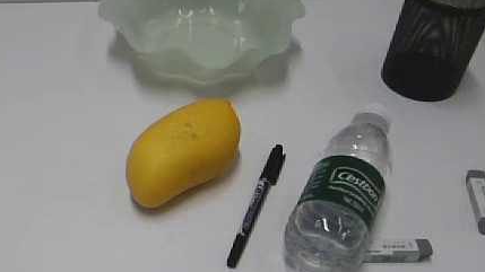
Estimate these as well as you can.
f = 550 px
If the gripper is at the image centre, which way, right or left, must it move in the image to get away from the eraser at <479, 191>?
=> left
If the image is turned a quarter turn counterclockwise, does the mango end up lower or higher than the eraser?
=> lower
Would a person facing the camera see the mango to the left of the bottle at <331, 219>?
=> no
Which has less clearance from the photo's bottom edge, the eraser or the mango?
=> the eraser
